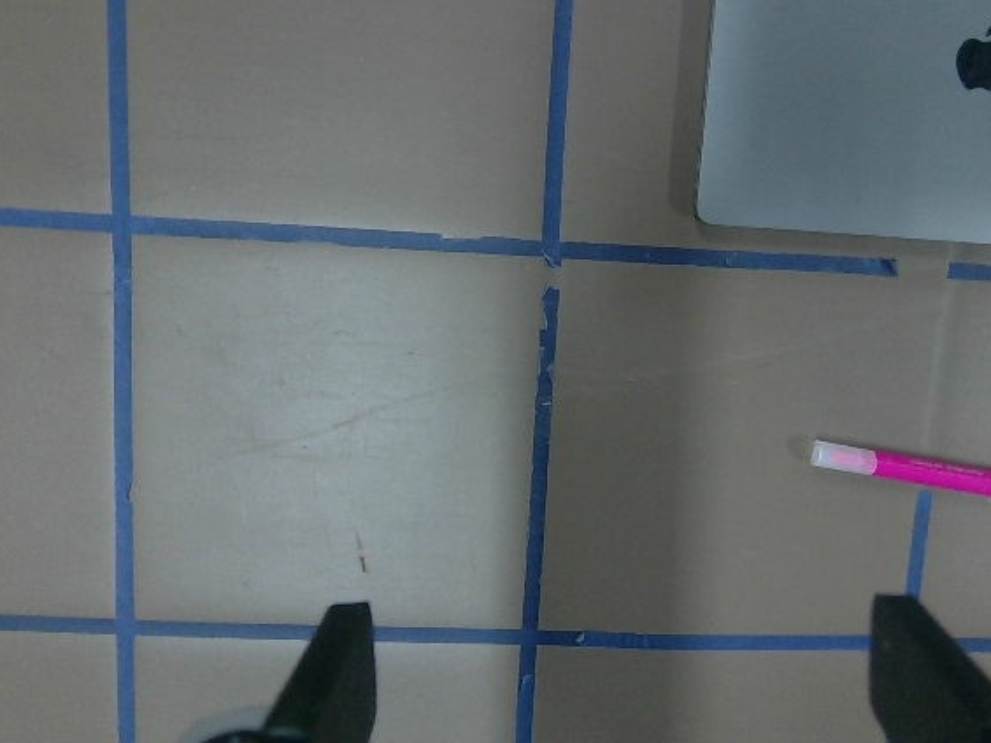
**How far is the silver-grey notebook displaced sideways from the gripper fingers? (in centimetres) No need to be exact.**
right by 19 centimetres

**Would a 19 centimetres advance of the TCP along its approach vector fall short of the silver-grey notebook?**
yep

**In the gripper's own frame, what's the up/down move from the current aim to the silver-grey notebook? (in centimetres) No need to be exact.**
up by 18 centimetres

